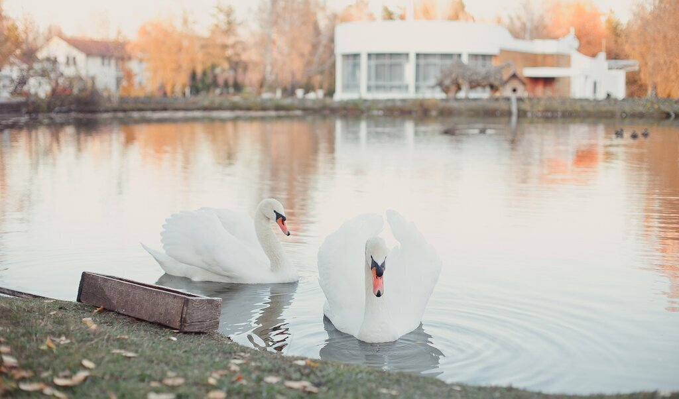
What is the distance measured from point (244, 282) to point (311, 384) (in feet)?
15.9

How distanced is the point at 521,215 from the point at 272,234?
6202 millimetres

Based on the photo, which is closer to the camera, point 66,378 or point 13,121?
point 66,378

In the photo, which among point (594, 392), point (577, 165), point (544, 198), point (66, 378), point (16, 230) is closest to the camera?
point (66, 378)

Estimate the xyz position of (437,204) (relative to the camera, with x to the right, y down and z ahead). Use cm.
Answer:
(177, 9, 1631)

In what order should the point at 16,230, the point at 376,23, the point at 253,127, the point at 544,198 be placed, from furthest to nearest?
the point at 376,23 > the point at 253,127 > the point at 544,198 > the point at 16,230

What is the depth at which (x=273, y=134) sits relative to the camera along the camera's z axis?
129ft

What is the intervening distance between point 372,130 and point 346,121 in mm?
10024

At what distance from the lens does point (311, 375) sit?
5625 mm

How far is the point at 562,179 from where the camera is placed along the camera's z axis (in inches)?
821

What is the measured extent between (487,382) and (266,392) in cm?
222

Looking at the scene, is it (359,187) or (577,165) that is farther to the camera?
(577,165)

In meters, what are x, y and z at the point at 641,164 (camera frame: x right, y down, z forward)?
(8.11, -0.93, 24.20)

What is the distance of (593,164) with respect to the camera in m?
24.6

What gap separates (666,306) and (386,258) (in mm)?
2996

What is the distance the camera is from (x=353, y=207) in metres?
15.8

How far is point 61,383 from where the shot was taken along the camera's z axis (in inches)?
199

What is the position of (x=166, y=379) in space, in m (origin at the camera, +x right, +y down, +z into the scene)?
(-1.01, 1.05, 5.25)

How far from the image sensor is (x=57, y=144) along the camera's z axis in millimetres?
31703

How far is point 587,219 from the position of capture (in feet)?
47.8

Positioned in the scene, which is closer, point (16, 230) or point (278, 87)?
point (16, 230)

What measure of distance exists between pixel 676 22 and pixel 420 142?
105ft

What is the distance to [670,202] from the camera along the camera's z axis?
16.5m
